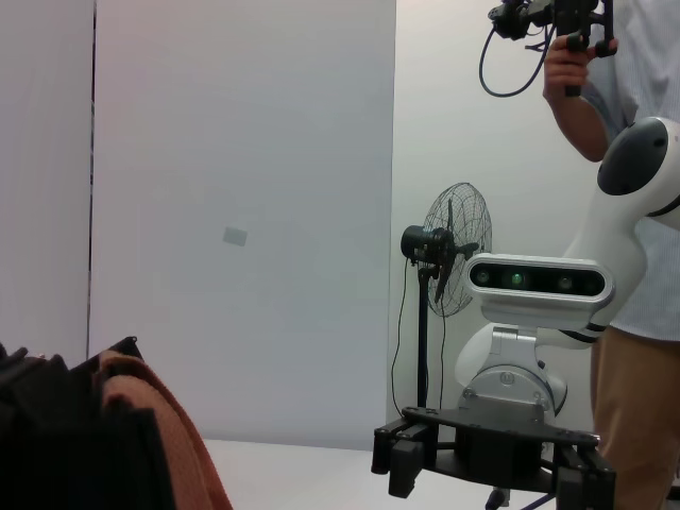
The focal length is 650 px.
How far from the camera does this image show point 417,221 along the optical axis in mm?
2576

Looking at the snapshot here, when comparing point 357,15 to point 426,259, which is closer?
point 357,15

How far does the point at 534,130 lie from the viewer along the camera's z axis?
7.995ft

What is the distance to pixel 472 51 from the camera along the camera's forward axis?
244.4cm

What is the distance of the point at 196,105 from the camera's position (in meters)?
0.850

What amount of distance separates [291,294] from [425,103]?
184.2cm

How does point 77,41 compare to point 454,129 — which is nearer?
point 77,41

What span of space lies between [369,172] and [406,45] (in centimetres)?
183.6

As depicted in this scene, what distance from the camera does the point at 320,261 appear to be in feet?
2.714

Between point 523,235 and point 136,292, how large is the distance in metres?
1.898

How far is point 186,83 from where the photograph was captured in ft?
2.795

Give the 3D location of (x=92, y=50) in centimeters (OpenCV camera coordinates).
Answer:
(-31.9, -27.6, 87.0)

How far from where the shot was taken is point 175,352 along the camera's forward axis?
0.858m

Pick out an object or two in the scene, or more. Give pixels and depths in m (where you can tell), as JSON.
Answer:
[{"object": "standing fan", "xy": [446, 256], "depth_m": 2.627}, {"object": "person", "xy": [638, 320]}]

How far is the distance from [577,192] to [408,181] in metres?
0.627

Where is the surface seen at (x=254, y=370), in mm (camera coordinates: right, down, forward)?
(-102, 147, 842)

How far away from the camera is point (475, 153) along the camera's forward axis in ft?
8.161
